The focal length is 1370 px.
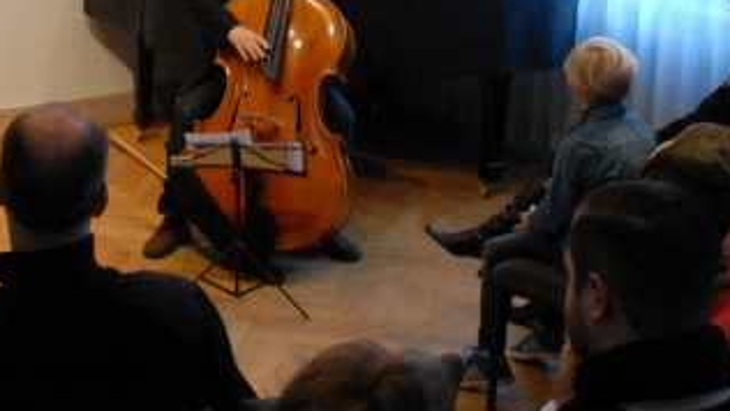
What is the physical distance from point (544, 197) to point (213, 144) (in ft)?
3.05

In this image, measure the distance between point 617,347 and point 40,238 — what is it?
2.77 feet

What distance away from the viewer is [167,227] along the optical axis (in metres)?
4.36

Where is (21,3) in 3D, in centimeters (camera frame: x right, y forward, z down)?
(-137, 538, -81)

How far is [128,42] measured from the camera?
18.7ft

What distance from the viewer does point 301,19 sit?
3927mm

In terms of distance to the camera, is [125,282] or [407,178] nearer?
[125,282]

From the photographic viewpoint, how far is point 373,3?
4.61 metres

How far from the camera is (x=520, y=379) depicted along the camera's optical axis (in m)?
3.55

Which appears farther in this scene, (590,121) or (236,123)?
(236,123)

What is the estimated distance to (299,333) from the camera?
3.77m

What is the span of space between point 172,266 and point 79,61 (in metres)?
1.71

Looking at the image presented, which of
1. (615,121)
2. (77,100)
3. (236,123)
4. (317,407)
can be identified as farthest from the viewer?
(77,100)

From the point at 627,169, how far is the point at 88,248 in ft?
4.77

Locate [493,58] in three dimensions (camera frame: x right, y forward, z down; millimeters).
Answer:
(430, 4595, -493)

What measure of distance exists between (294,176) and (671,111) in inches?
60.0

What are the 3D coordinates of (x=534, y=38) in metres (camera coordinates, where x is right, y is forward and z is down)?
(0.58, 4.67, -0.57)

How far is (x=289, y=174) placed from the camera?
395 cm

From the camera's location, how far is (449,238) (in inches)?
141

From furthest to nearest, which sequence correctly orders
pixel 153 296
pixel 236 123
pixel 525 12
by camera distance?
1. pixel 525 12
2. pixel 236 123
3. pixel 153 296

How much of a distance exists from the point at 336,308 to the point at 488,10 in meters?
1.22

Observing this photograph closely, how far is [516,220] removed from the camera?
354 cm
